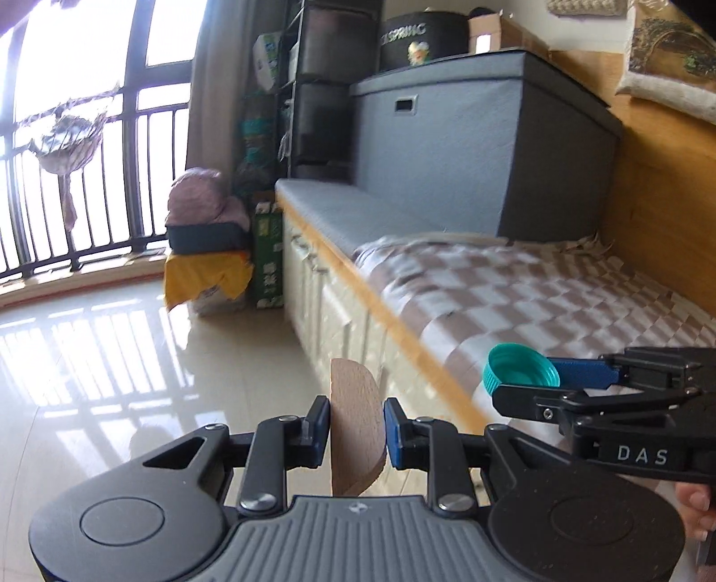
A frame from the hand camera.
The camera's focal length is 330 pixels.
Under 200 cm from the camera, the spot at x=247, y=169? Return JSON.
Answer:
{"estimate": true}
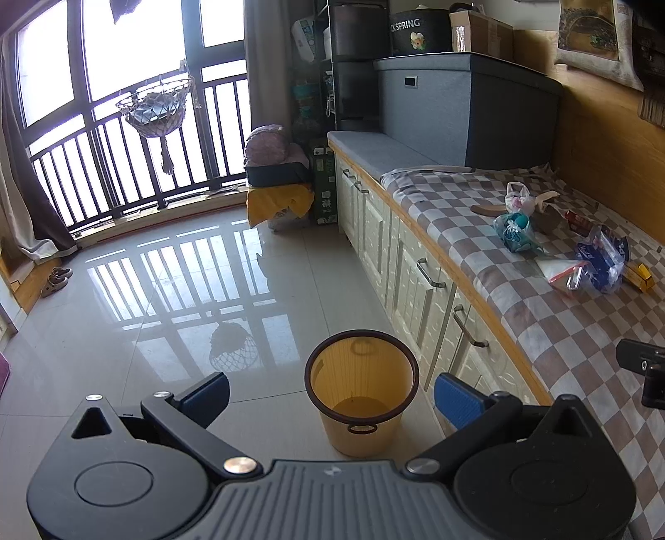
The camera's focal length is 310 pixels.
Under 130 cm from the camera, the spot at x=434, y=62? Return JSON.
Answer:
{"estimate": true}
